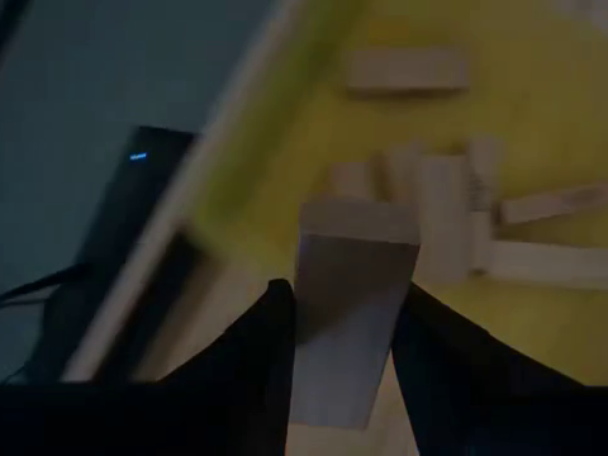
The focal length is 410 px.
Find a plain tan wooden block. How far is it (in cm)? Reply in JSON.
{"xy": [360, 238], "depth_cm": 8.0}
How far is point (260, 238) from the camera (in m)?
0.268
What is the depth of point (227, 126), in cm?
20.6
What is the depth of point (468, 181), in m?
0.230
